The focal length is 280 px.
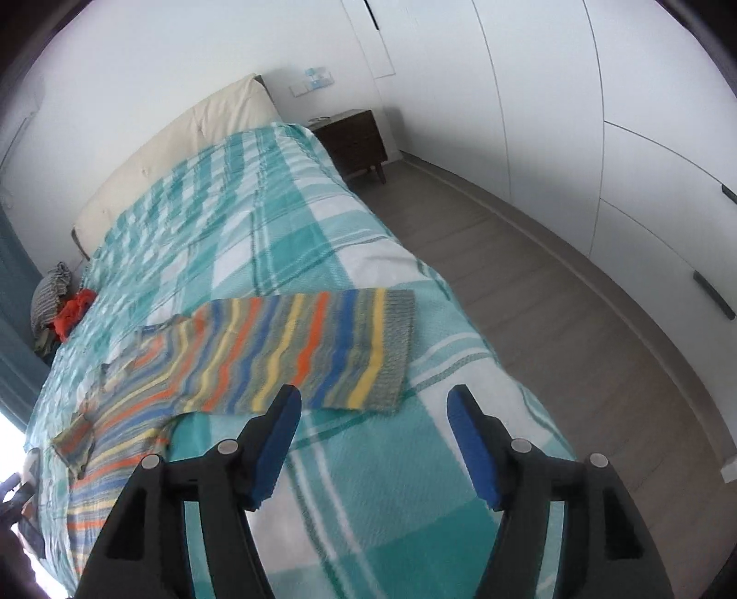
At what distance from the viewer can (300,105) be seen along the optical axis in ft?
4.461

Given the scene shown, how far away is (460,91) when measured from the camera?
765mm

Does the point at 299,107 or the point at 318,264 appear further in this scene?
the point at 299,107

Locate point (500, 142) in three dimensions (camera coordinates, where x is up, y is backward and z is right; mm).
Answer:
(591, -760, 436)

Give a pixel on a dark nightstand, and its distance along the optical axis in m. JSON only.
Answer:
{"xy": [355, 138], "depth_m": 1.297}

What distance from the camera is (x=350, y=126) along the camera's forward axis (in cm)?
124.3

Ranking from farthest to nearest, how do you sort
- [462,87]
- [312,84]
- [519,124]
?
[312,84]
[462,87]
[519,124]

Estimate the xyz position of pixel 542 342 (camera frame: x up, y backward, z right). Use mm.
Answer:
(-70, -659, 457)

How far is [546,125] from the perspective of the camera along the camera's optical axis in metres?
0.520

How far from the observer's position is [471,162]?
3.322ft

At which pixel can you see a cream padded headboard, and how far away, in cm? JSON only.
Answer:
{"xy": [184, 156], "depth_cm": 112.9}

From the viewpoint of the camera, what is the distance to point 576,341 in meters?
0.616

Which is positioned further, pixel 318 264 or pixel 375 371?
pixel 318 264

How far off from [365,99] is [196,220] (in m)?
1.358

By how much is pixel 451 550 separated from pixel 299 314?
215mm

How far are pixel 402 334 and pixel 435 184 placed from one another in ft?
4.542

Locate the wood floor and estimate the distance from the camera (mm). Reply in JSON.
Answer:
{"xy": [553, 295], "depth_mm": 730}

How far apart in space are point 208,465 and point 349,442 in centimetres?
11.6

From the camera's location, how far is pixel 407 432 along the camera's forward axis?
0.161 metres

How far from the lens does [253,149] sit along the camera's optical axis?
1085 millimetres
